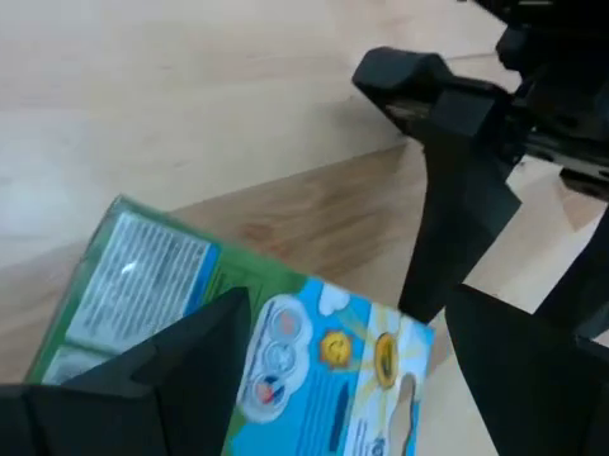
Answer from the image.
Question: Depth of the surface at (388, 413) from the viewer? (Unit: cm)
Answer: 13.0

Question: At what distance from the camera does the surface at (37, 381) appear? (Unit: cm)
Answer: 8.7

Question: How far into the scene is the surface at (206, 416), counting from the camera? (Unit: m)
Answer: 0.075

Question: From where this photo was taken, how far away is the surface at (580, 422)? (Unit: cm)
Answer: 6.0

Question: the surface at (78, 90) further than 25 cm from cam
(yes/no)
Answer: No.

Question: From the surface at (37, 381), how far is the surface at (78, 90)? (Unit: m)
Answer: 0.093

